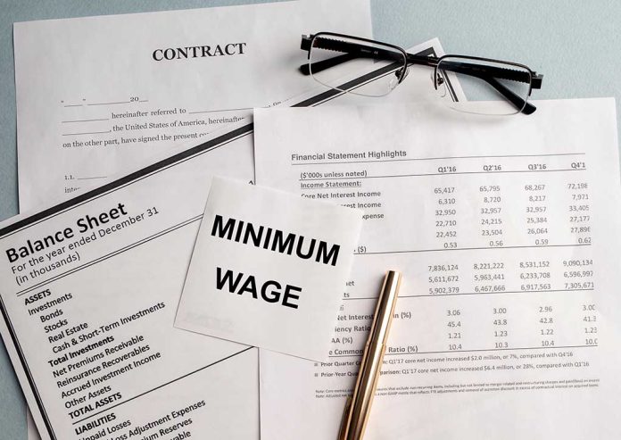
What length does the black eyeglass frame have?
A. 11.9 in B. 5.5 in
B. 5.5 in

Depth estimate for the black eyeglass frame, please.
A. 11.6 in B. 19.4 in
B. 19.4 in

Estimate the actual length of the eyeglasses.
A. 5.5 in B. 1.4 in C. 2.7 in
A. 5.5 in

What's the distance from my viewpoint to the white paper card?
A. 86.1 in B. 40.7 in C. 9.1 in D. 19.3 in
D. 19.3 in

